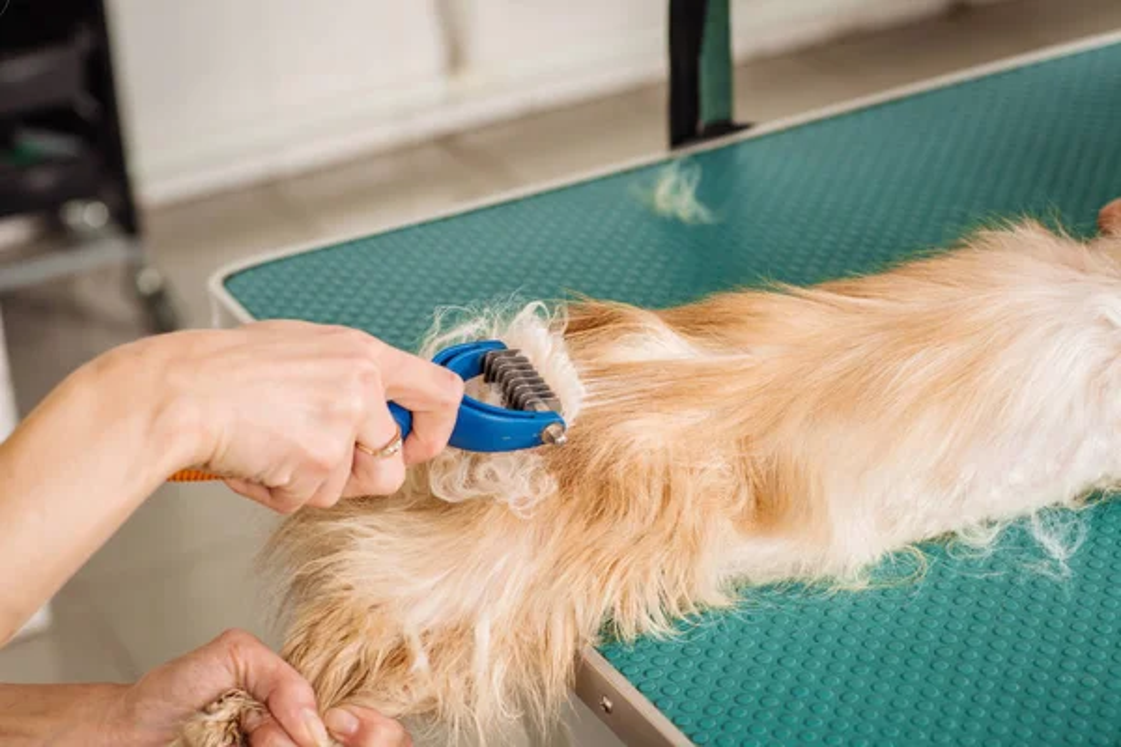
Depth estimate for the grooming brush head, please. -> It's 99.8 cm away.
